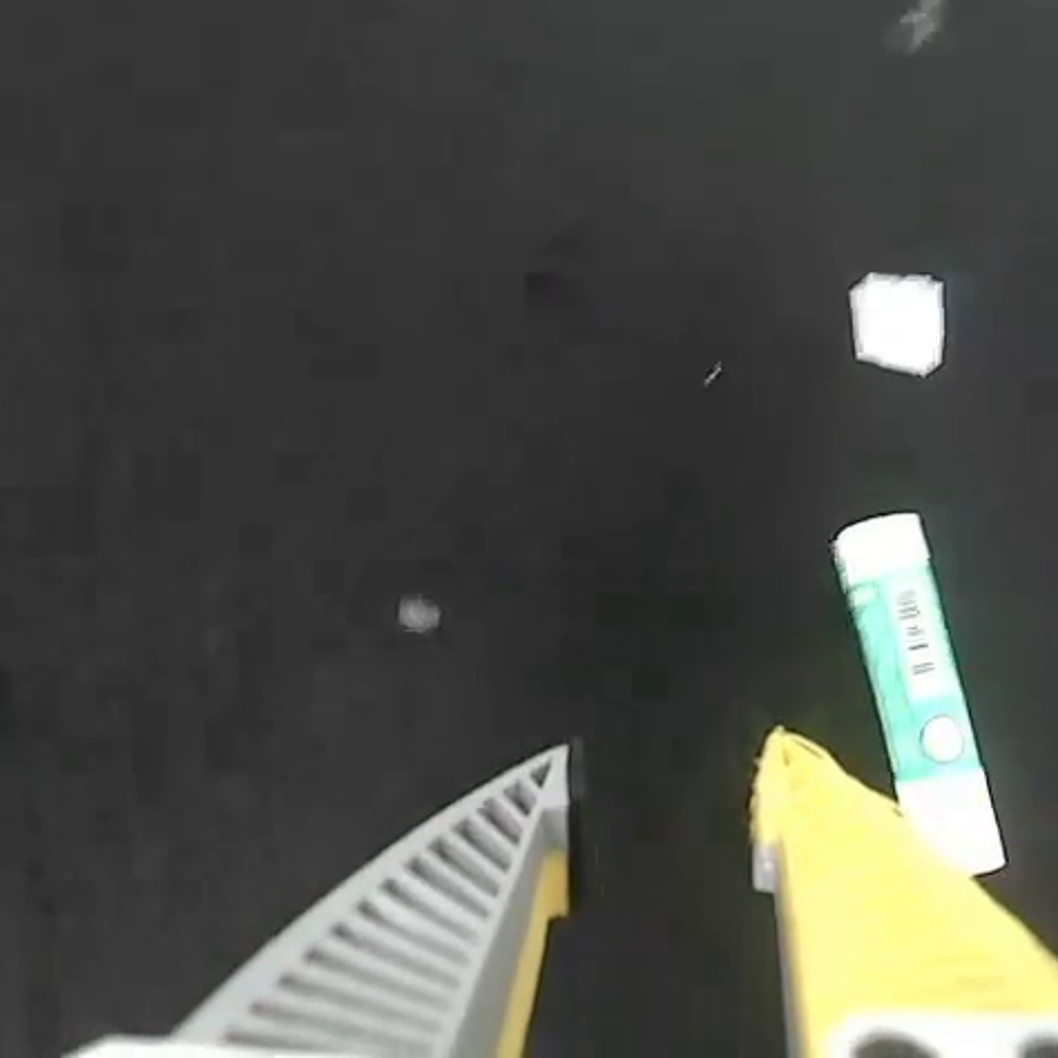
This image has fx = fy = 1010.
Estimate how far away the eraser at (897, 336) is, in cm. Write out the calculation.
Actual size: about 2.8 cm
Opposite edges: (897, 275), (897, 371)
Apparent size = 371 - 275 = 96 px
Distance = focal length * actual size / apparent size = 1010 * 2.8 / 96 = 29.5 cm
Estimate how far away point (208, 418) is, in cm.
22.7
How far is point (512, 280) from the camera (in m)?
0.253
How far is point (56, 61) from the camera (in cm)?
23.4
